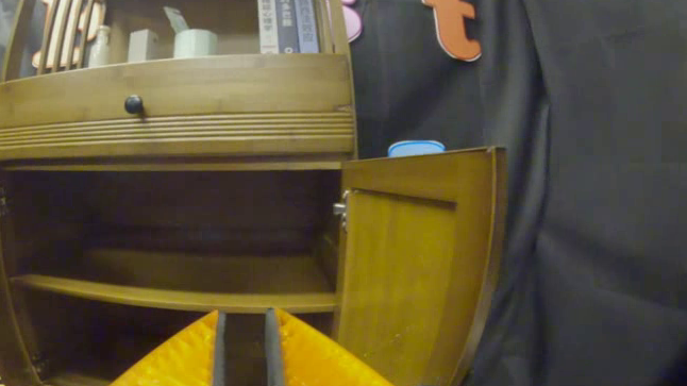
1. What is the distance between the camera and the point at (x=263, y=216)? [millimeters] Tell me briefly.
It's 773 mm away.
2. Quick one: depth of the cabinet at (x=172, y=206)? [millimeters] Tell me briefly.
That's 733 mm.
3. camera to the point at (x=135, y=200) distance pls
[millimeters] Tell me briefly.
Approximately 711 mm.
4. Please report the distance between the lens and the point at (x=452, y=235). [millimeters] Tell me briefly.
It's 200 mm away.
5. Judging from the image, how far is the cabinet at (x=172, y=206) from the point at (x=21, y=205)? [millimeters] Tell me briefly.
About 370 mm.
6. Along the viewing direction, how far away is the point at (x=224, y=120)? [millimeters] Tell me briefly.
Roughly 387 mm from the viewpoint.
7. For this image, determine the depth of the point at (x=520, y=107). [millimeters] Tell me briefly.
I'd estimate 910 mm.
